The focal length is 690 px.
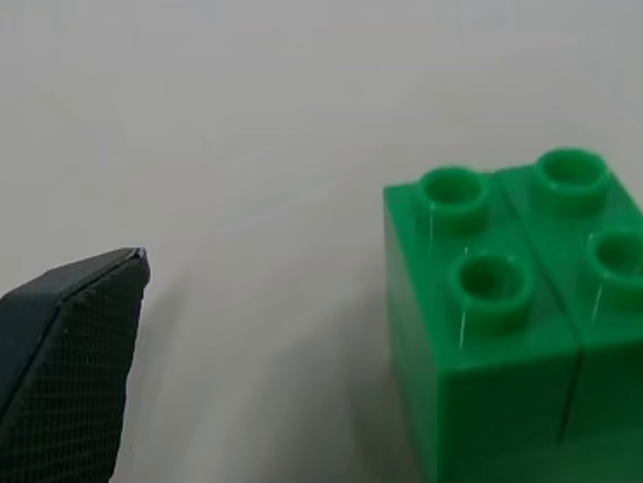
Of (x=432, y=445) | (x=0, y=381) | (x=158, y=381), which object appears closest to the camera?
(x=0, y=381)

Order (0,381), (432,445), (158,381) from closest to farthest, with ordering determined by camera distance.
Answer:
(0,381) < (432,445) < (158,381)

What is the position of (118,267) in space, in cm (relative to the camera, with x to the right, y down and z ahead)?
(-2.7, 0.3, 9.1)

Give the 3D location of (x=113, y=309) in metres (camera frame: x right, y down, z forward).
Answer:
(-0.026, 0.009, 0.087)

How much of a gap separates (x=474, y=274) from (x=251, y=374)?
5.3 centimetres

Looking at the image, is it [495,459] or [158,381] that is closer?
[495,459]

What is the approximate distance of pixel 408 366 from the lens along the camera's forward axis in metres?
0.095

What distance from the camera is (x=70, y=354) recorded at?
72 millimetres

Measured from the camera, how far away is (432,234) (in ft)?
0.287

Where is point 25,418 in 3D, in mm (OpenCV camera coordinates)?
(-27, 16, 62)

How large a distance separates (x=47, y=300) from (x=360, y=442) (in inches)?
2.20

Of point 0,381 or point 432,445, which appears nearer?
point 0,381

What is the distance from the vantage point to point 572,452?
87mm

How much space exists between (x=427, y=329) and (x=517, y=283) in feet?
0.037

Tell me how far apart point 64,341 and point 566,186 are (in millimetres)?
61

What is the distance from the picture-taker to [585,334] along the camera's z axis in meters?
0.072

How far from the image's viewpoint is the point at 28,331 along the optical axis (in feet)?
0.224

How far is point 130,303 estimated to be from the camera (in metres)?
0.093

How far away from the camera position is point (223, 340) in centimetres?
12.5

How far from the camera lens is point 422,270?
0.084 metres

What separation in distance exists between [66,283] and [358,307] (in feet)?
0.201

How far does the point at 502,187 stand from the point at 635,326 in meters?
0.028
